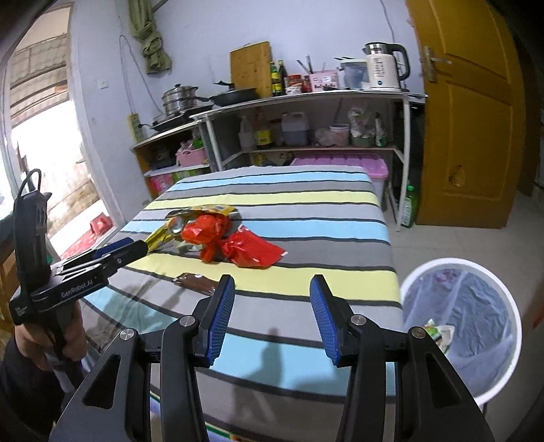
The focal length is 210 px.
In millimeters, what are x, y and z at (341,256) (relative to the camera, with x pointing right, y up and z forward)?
(91, -36, 256)

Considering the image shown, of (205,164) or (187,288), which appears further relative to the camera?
(205,164)

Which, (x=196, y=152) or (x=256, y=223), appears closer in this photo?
(x=256, y=223)

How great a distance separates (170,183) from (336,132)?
117.6 centimetres

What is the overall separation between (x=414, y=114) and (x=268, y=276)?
50.67 inches

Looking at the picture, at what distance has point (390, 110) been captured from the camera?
0.960m

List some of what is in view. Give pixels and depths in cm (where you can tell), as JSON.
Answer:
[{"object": "brown wrapper", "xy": [195, 284], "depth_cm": 24.9}, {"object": "pink storage box", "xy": [345, 160]}, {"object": "white bin", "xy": [462, 326]}]

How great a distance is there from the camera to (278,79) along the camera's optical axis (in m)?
1.065

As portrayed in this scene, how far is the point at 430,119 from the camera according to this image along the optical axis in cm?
66.4

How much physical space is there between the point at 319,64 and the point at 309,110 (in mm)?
368

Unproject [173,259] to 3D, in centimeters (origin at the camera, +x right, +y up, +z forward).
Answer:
(-15.7, -5.0, 31.1)

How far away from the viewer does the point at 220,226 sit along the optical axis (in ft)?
0.985

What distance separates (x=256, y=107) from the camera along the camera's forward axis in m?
1.145

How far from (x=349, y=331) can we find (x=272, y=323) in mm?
137

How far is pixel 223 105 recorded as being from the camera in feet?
3.441

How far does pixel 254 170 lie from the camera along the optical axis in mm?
564

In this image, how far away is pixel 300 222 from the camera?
33.3 centimetres

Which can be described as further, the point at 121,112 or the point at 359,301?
the point at 121,112
